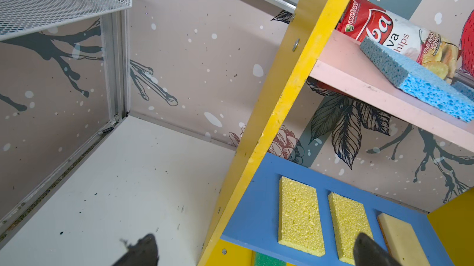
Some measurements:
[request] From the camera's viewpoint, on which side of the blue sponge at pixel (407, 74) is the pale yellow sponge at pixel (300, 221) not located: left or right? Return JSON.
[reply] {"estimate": "right"}
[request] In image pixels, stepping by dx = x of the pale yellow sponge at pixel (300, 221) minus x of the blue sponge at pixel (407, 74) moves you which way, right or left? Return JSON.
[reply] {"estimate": "left"}
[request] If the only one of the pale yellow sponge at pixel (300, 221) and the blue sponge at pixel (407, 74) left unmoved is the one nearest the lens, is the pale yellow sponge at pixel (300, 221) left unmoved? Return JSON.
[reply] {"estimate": "no"}
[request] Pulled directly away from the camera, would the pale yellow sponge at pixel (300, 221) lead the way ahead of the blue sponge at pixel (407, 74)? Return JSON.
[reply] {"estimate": "yes"}
